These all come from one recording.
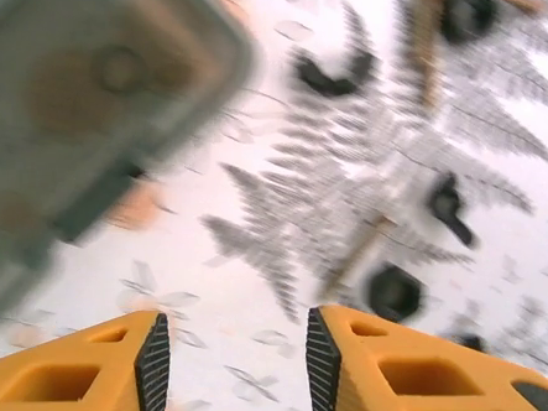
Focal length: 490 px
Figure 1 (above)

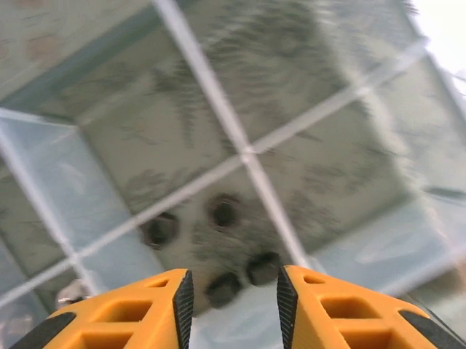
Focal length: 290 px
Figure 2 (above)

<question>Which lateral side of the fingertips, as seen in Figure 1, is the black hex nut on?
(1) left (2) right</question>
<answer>2</answer>
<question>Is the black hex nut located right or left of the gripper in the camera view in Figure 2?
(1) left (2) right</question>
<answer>1</answer>
